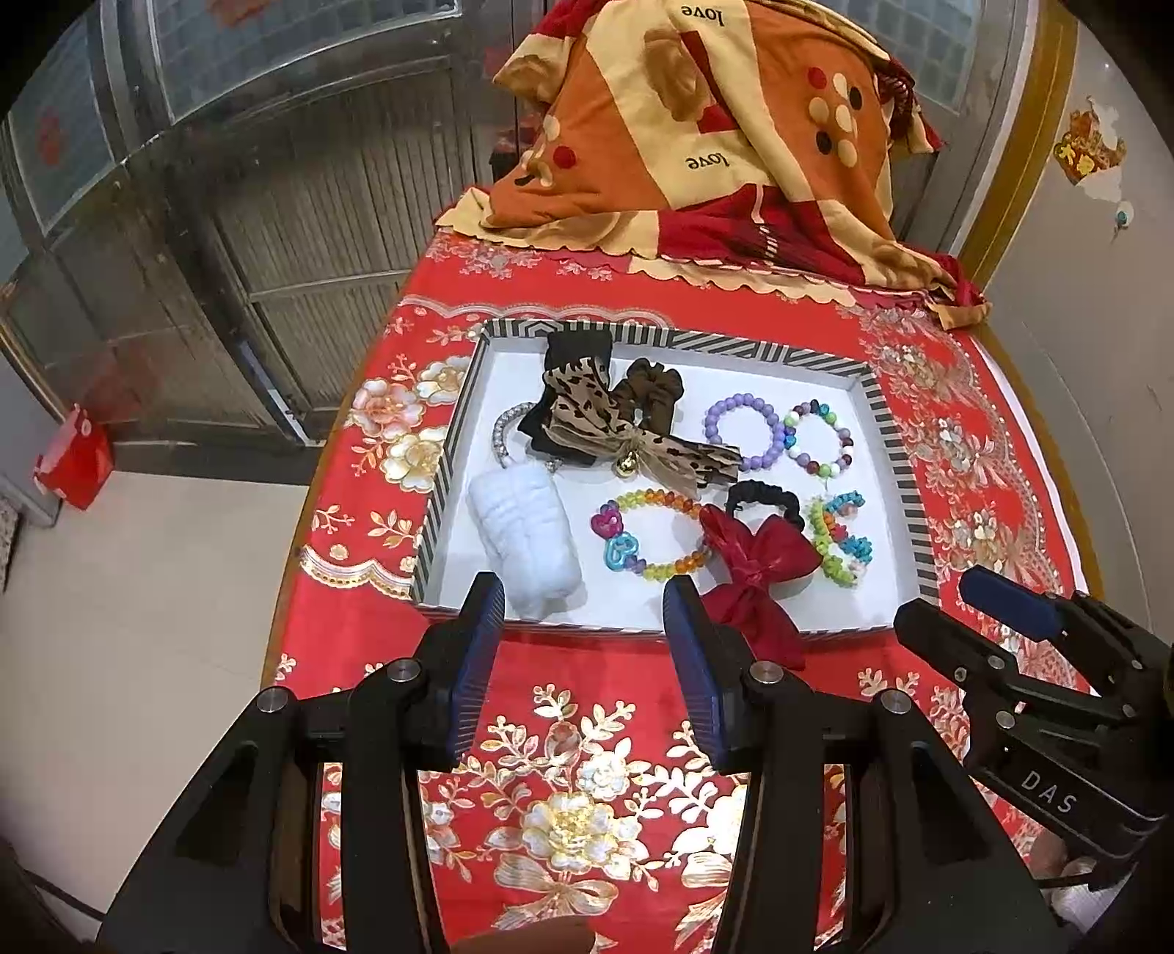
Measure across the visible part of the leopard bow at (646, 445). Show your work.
Real span ≈ 12.6 cm
Edges: (543, 380), (708, 484)
Span in pixels = √((708 - 543)² + (484 - 380)²) = 195 px
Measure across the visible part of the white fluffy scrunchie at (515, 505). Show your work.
Real span ≈ 7.9 cm
Edges: (502, 469), (552, 600)
Span in pixels = √((552 - 502)² + (600 - 469)²) = 140 px
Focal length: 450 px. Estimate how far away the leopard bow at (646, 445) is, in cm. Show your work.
Depth = focal length × real span / span in pixels = 450 × 12.6 / 195 = 29.1 cm
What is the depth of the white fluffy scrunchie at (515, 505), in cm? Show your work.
Depth = focal length × real span / span in pixels = 450 × 7.9 / 140 = 25.4 cm
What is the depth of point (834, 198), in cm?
43.1
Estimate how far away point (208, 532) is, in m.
1.123
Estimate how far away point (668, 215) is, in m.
0.443
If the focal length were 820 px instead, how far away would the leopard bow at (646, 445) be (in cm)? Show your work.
Depth = focal length × real span / span in pixels = 820 × 12.6 / 195 = 53.0 cm
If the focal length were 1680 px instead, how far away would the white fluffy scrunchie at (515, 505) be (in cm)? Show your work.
Depth = focal length × real span / span in pixels = 1680 × 7.9 / 140 = 94.8 cm
